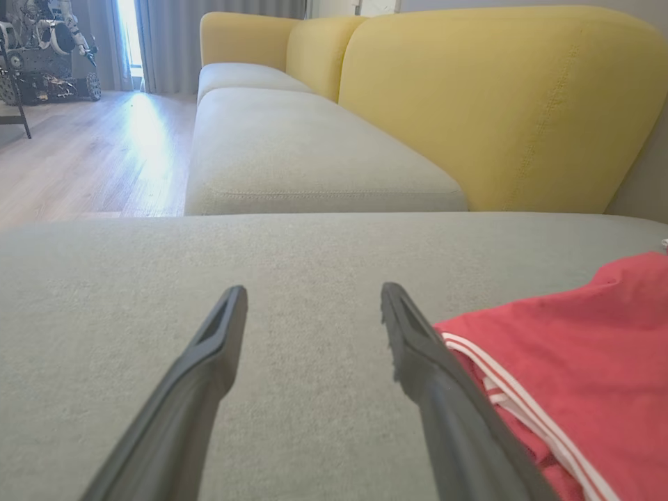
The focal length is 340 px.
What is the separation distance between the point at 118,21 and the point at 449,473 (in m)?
3.994

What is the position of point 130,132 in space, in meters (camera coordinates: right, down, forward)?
(-1.232, -0.718, 1.987)

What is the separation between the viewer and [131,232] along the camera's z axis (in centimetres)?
35.9

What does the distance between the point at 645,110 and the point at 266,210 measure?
0.743 meters

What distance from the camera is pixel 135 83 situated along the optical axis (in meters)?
3.166

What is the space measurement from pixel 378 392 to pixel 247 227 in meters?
0.249

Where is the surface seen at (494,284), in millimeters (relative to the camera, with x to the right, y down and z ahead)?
(151, 33, 328)

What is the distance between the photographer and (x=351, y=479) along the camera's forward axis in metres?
0.170

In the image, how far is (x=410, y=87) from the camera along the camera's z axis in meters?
1.012

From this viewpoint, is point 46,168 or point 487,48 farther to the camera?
point 46,168

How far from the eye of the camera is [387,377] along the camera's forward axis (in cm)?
22.4

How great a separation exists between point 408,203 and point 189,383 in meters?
0.645

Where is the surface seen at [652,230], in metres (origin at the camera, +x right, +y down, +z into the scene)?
(0.510, -0.032, 0.557)

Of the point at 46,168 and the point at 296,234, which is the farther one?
the point at 46,168

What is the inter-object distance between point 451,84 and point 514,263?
2.086ft

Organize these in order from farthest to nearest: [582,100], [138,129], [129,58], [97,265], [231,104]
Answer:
[129,58]
[138,129]
[231,104]
[582,100]
[97,265]

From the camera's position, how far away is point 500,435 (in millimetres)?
62

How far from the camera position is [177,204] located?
1257 mm

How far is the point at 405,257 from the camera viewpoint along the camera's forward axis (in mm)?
355

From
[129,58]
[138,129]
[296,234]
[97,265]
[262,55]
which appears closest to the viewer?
[97,265]

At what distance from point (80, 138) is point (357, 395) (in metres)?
2.255

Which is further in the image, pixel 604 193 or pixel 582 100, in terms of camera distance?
pixel 604 193

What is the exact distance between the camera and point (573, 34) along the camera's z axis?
0.595m
